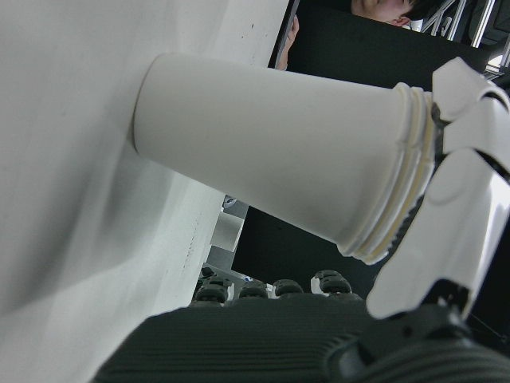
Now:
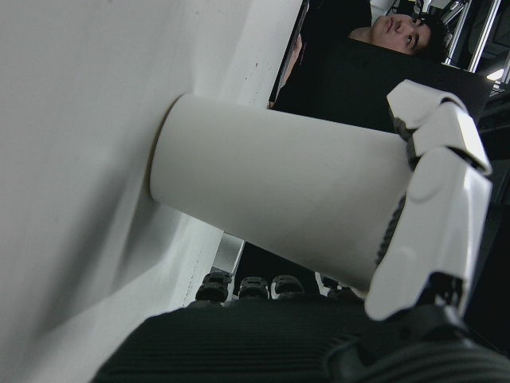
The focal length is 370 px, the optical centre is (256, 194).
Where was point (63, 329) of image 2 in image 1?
[70, 236]
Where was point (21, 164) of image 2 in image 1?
[32, 40]
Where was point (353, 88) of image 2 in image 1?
[350, 63]
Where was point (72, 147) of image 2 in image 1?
[77, 42]
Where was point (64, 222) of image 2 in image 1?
[70, 119]
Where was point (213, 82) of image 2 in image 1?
[210, 27]
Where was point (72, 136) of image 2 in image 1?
[76, 29]
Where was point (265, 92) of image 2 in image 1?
[263, 58]
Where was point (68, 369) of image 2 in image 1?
[74, 283]
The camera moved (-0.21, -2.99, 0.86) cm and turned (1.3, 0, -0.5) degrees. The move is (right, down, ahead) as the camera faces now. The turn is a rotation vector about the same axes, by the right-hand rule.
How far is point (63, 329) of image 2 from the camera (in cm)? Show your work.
Match in image 1: (70, 236)
Lens distortion: small
Without the rotation = (70, 236) rotated by (-1.3, 0, 0.5) degrees = (69, 243)
Disparity in y = 243 - 329 = -86 px
Pixels from centre = 243 - 194 = 49 px
Depth = (focal length * move down - pixels from centre * move ahead) / disparity = (370 * (-2.99) - 49 * 0.86) / (-86) = (-1106.3 - 42.14) / (-86) = -1148.44 / (-86) = 13.4 cm
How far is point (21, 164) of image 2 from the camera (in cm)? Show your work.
Match in image 1: (32, 40)
Lens distortion: small
Without the rotation = (32, 40) rotated by (-1.3, 0, 0.5) degrees = (35, 48)
Disparity in y = 48 - 164 = -116 px
Pixels from centre = 48 - 194 = -146 px
Depth = (focal length * move down - pixels from centre * move ahead) / disparity = (370 * (-2.99) - (-146) * 0.86) / (-116) = (-1106.3 - (-125.56)) / (-116) = -980.74 / (-116) = 8.5 cm
